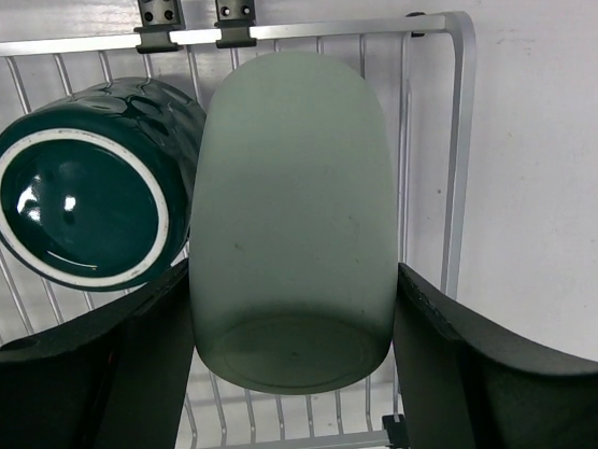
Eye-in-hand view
Measured across, the mug @ (292,246) comes to fifty-eight millimetres.
The rack appears at a camera distance of four hundred one millimetres.
Judging from the image, the mug @ (292,246) is about one hundred eight millimetres long.
